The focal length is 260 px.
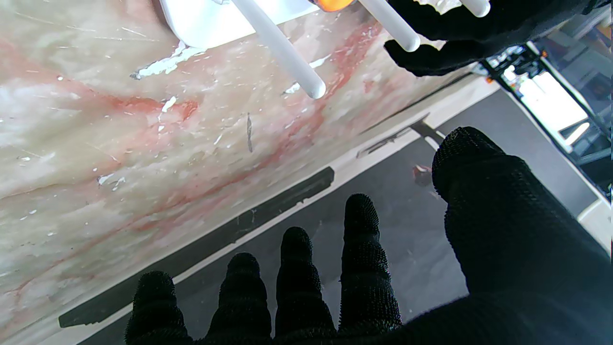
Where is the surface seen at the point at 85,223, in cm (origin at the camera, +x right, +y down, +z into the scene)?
(-23.8, 5.2, 28.5)

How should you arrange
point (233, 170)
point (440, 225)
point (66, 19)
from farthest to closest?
point (440, 225), point (233, 170), point (66, 19)

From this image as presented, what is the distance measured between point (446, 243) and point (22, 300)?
754mm

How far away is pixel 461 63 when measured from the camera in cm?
23.3

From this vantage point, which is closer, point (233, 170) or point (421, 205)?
point (233, 170)

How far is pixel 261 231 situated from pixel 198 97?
0.375 metres

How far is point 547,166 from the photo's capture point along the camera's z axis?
75.0 centimetres

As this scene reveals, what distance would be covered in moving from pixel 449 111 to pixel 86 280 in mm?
940

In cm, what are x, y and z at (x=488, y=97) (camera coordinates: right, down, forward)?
(59.2, -24.7, 82.9)

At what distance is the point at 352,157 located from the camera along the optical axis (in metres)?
0.670

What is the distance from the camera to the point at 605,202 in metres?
0.706

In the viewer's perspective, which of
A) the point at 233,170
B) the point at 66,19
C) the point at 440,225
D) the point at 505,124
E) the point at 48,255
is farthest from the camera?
the point at 505,124

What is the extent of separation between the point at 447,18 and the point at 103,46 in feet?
0.785

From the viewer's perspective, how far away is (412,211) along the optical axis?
62.4 cm

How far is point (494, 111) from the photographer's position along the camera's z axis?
31.86 inches

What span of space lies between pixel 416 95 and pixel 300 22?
604 millimetres

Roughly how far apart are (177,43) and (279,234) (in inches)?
17.17

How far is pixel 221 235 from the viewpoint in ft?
1.780

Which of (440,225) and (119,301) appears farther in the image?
(440,225)

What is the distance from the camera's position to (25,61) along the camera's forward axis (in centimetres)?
13.1

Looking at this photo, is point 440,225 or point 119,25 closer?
point 119,25

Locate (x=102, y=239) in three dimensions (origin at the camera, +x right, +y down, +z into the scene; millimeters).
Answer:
(-260, 83, 338)

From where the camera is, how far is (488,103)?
0.821 m
